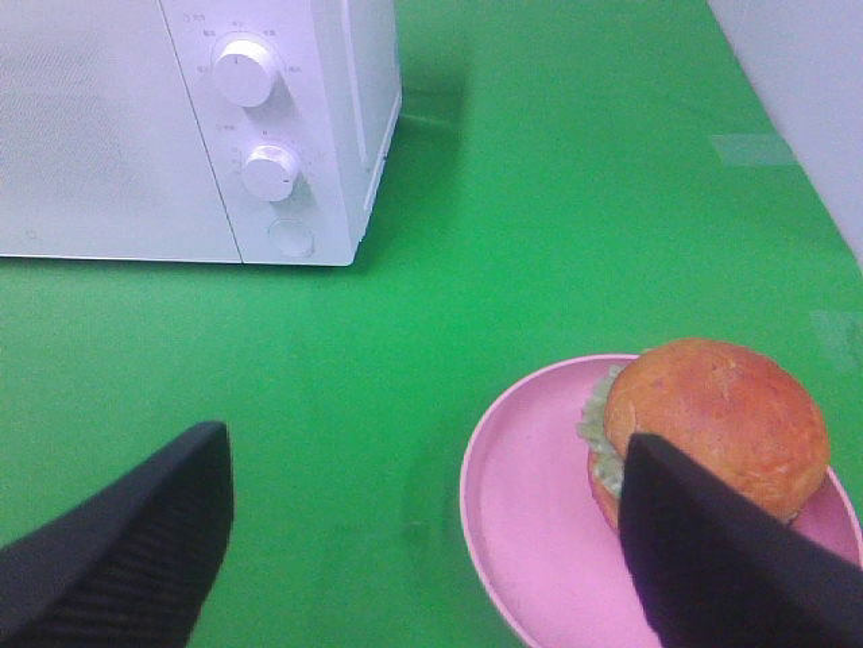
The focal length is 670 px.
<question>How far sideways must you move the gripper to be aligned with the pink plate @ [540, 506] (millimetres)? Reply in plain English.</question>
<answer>Seen from the wrist camera, the pink plate @ [540, 506] is offset from the fingertips by 67 mm to the right.</answer>
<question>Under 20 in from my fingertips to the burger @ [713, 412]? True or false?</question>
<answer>true</answer>
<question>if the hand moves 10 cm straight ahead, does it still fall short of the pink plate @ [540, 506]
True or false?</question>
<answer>true</answer>
